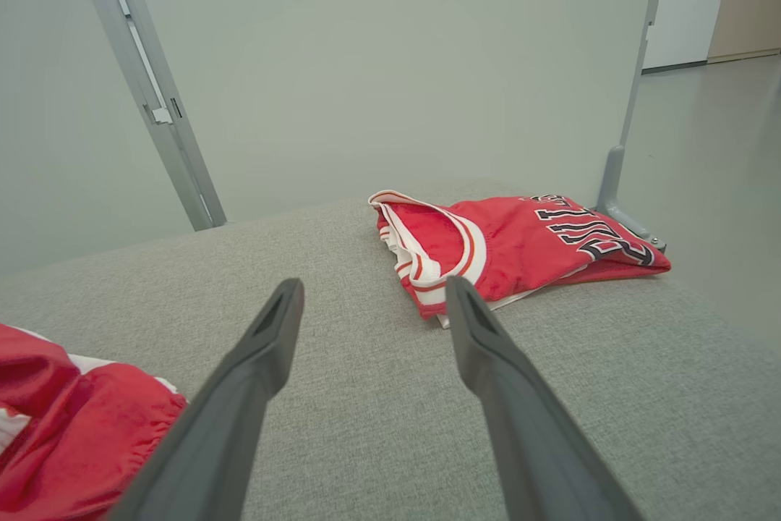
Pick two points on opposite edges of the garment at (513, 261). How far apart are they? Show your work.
Real size: about 21.8 cm
Endpoints: (397, 258), (670, 266)
Apparent size = sqrt((670 - 397)^2 + (266 - 258)^2) = 273 px
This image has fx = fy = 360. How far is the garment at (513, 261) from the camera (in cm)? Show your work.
Distance from the camera = focal length * real size / apparent size = 360 * 21.8 / 273 = 28.7 cm
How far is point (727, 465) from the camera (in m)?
0.166
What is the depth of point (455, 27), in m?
0.665
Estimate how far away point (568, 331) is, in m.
0.240
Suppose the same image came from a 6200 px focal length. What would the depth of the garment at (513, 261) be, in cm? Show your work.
Distance from the camera = focal length * real size / apparent size = 6200 * 21.8 / 273 = 495.1 cm
